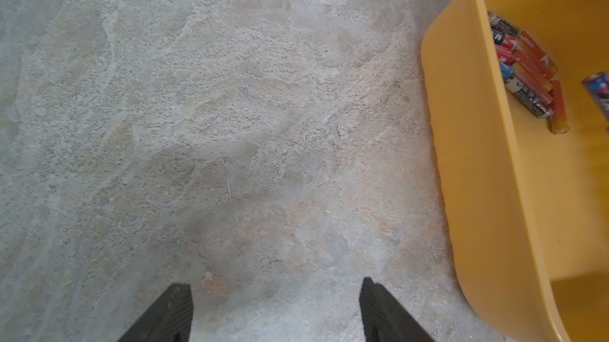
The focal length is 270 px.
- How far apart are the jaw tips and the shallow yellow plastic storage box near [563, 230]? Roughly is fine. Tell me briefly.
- 10 in, roughly.
